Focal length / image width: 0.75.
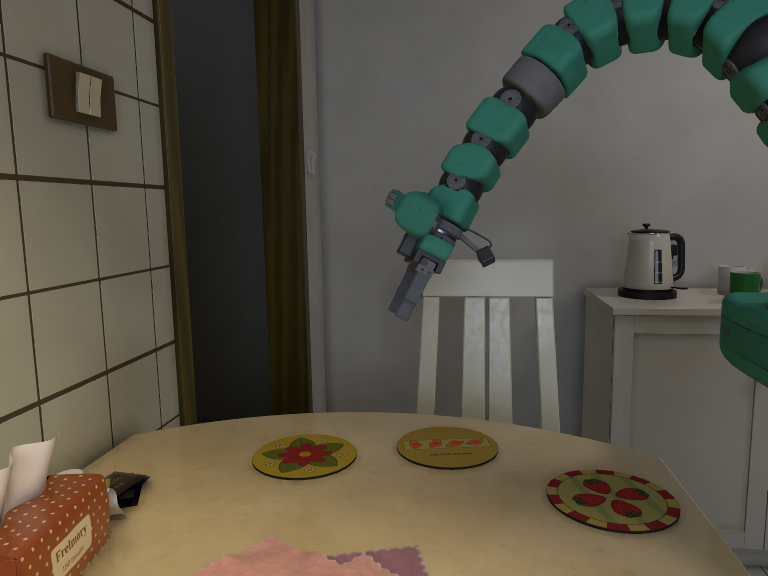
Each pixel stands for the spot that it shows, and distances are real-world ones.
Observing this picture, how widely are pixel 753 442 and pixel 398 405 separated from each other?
3.956 ft

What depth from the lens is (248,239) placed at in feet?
9.687

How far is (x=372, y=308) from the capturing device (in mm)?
2293

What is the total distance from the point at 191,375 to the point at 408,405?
4.178 ft

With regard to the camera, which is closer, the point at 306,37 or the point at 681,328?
the point at 681,328

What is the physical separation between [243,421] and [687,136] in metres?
1.837

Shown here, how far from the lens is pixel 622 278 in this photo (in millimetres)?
1948

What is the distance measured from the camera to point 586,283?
7.101 feet

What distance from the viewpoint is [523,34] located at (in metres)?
2.078

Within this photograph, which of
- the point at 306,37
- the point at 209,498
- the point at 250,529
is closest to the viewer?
the point at 250,529

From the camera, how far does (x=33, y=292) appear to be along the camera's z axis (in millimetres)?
772

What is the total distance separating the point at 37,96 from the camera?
777mm

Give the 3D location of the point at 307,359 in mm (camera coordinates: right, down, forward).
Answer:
(-272, 254, 2057)

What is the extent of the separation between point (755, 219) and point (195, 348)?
2594mm

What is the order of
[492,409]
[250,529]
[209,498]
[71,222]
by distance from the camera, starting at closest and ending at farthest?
[250,529] < [209,498] < [71,222] < [492,409]

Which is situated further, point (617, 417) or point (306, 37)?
point (306, 37)

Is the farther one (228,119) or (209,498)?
(228,119)

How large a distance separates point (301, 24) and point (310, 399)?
51.92 inches

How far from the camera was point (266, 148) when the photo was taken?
197.4 cm

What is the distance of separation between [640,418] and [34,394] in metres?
1.626

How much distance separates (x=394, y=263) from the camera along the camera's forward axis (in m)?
2.257

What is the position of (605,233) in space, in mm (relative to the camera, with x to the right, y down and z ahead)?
(814, -200, 2131)

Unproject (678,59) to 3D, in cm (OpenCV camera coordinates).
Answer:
(102.6, -79.6, 201.8)
